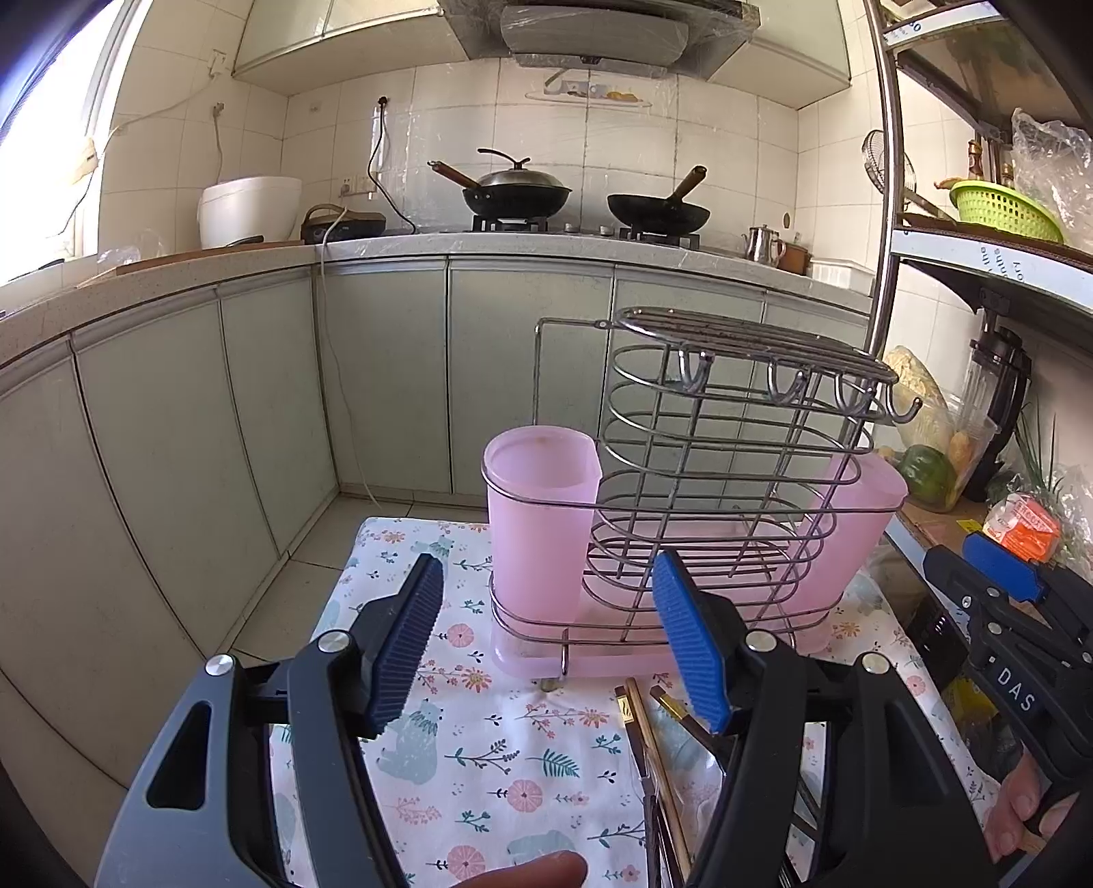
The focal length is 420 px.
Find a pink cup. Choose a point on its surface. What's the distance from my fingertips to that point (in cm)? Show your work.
Where the fingertips would meet: at (547, 561), depth ~ 13.1 cm
Pink cup: at (548, 464), depth ~ 23.0 cm
Forward = object depth - fingertip depth = 23.0 - 13.1 = 9.9 cm
Right of the fingertips ~ 0.0 cm
Down from the fingertips ~ -2.8 cm
Distance = sqrt(forward**2 + right**2 + down**2) = sqrt(9.9**2 + 0.0**2 + (-2.8)**2) = 10.3 cm
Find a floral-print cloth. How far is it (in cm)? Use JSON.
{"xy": [491, 772], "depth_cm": 19.9}
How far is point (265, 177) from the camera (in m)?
0.760
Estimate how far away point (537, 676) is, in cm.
25.3
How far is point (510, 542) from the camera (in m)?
0.226
